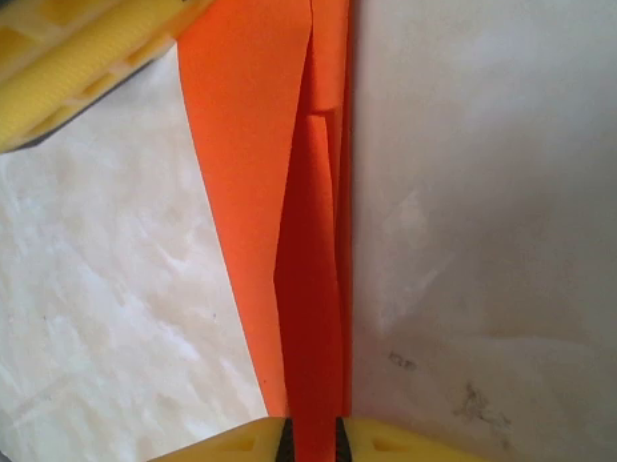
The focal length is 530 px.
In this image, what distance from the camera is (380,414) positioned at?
9.6 cm

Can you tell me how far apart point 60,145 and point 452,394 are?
0.14 meters

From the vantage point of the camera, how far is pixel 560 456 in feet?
0.25

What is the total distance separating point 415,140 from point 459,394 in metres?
0.04

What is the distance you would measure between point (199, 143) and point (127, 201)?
0.135ft

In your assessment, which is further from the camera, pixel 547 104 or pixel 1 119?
pixel 1 119

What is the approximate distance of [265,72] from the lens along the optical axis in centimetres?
9.4

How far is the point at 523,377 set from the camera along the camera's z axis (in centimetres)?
7.7

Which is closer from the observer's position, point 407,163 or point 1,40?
point 1,40

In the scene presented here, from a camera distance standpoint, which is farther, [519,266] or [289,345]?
[289,345]

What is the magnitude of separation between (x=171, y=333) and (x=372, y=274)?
7.0cm

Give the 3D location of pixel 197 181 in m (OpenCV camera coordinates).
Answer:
(-0.025, -0.011, 0.119)

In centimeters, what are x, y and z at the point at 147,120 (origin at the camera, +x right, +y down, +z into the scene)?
(-3.9, -2.7, 12.7)

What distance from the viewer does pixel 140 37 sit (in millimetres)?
87

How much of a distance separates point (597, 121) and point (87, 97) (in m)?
0.09

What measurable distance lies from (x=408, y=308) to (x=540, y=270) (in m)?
0.02

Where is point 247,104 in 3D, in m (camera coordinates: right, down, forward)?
(-0.011, -0.024, 0.098)

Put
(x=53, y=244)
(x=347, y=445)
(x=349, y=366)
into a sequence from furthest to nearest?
1. (x=53, y=244)
2. (x=349, y=366)
3. (x=347, y=445)

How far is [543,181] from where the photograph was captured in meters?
0.07

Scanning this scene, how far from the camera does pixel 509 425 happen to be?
3.13 inches

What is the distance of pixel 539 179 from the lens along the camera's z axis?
7.0 centimetres

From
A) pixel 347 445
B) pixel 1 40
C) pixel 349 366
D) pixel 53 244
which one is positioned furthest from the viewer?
pixel 53 244

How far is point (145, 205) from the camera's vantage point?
135 mm
